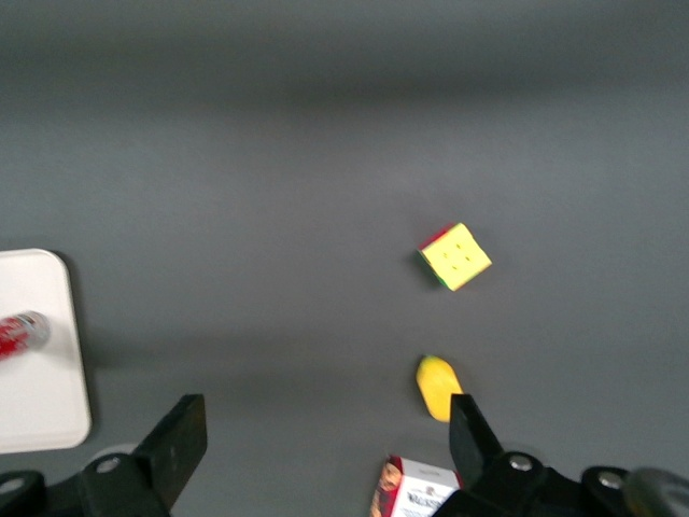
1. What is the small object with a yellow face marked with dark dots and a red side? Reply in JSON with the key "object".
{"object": "cube"}
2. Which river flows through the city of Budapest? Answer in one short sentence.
The Danube flows through Budapest.
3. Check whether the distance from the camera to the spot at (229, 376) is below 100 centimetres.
yes
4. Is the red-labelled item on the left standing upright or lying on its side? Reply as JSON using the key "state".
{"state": "lying on its side"}
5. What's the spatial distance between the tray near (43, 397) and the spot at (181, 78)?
approx. 45.4 centimetres
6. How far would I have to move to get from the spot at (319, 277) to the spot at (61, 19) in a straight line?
approx. 45.1 centimetres
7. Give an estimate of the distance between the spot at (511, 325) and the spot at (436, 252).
approx. 15.7 centimetres
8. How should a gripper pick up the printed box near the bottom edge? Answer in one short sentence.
Grip it gently on two opposite sides so the box isn't crushed.
